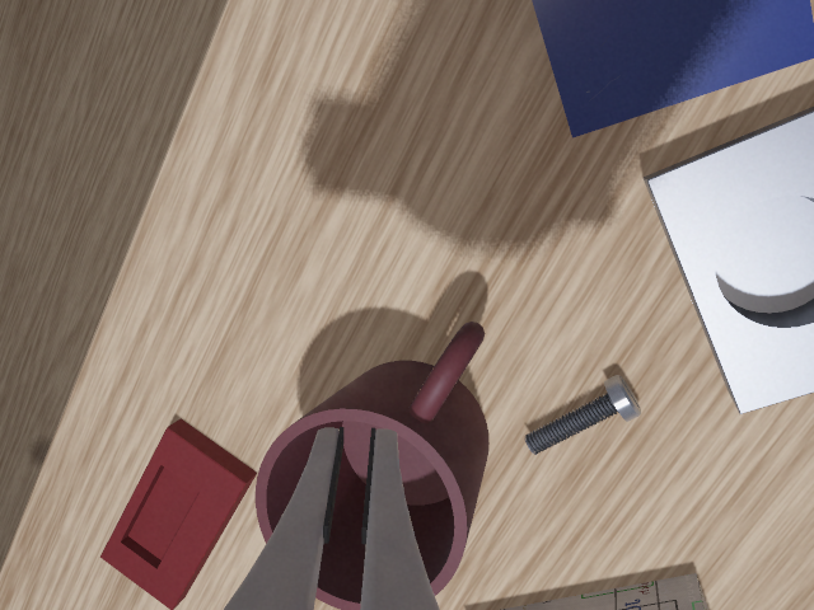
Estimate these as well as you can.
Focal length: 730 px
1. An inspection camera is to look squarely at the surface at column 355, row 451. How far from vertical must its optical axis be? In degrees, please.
0 deg.
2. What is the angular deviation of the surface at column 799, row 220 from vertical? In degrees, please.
90 deg.
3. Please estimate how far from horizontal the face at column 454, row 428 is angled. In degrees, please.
87 deg.
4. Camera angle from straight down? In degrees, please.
19 deg.
